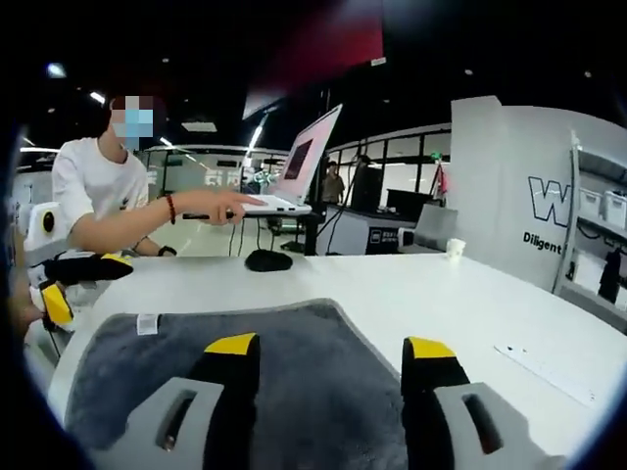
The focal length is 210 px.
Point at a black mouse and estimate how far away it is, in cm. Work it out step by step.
Position in the image: (267, 259)
Opposite edges: (245, 260), (292, 260)
Size in the image = 292 − 245 = 47 px
Actual size ≈ 10.2 cm
Distance = focal length × actual size / size in the image = 210 × 10.2 / 47 = 45.6 cm
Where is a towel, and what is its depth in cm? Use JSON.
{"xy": [294, 377], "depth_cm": 16.3}
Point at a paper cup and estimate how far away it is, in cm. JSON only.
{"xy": [454, 249], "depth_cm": 66.1}
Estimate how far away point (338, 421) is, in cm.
11.9
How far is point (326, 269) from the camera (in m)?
0.468
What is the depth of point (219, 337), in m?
0.194
